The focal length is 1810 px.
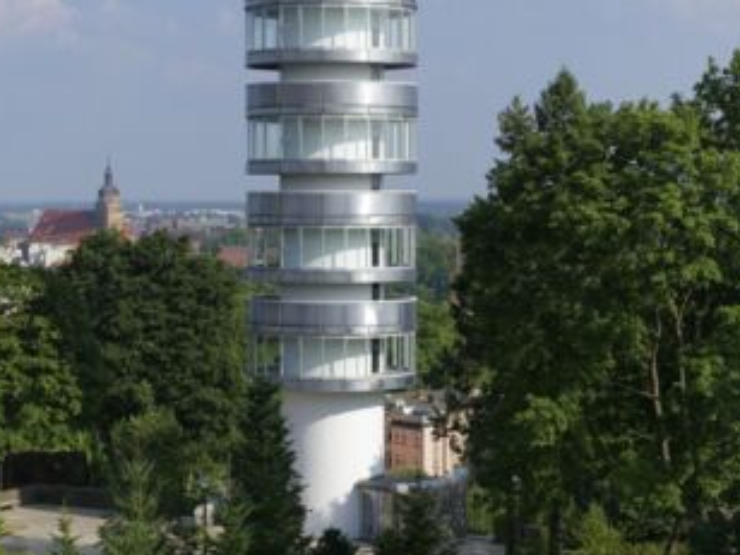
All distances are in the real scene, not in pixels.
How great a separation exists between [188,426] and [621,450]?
20776 millimetres

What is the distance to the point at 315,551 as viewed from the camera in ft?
110

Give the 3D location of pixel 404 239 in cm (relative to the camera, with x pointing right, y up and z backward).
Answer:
(79, 86, -4109)

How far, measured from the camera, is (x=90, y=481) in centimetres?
5413

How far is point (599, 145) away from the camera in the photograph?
3075cm

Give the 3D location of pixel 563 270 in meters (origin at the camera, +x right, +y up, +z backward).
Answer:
(3.25, 0.12, -30.57)

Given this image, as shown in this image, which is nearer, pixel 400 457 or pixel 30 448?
pixel 30 448

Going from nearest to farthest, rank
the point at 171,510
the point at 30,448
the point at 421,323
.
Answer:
1. the point at 171,510
2. the point at 30,448
3. the point at 421,323

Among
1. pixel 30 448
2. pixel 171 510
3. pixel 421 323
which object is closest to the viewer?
pixel 171 510

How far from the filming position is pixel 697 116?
31.9 metres

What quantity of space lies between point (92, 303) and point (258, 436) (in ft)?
59.8

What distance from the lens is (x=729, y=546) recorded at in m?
19.3

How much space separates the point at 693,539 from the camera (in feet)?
64.0

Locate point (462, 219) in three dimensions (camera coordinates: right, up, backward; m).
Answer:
(1.72, 1.07, -33.93)

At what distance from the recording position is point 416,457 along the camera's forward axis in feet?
240

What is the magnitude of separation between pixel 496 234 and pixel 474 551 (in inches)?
495

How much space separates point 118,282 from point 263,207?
10.9 meters

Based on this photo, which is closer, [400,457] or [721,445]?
[721,445]

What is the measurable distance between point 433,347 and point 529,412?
3852 cm

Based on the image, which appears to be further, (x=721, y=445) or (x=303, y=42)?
(x=303, y=42)

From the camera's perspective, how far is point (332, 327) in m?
40.3

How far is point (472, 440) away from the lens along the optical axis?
34.4 m

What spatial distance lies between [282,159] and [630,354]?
12.4m
